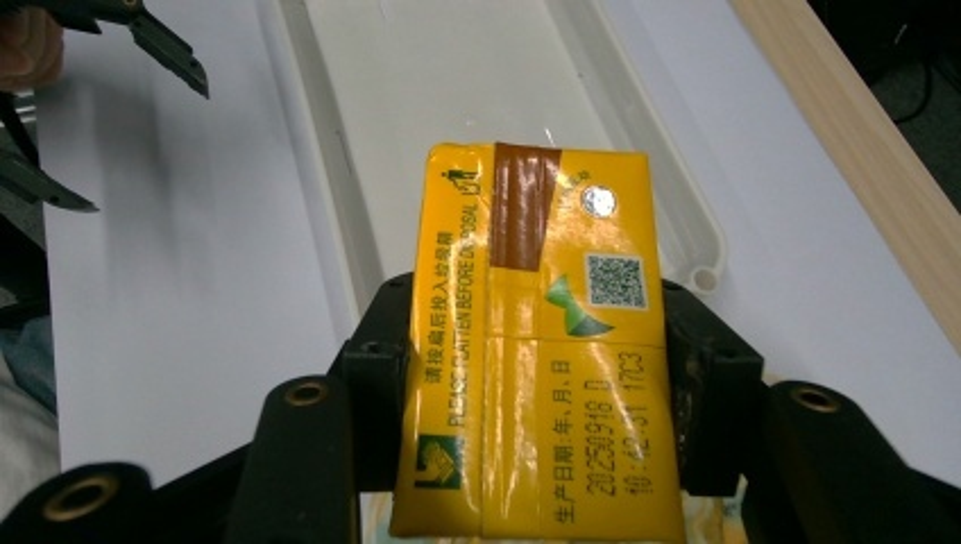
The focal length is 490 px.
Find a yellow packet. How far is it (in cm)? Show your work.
Pixel: (538, 449)
Edge pixels: (412, 339), (664, 343)
Apparent span = √((664 − 412)² + (343 − 339)²) = 252 px
Real span ≈ 4.1 cm
Depth = focal length × real span / apparent span = 490 × 4.1 / 252 = 8.0 cm
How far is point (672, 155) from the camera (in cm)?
29.1
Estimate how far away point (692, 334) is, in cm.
7.5
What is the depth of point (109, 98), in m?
0.327
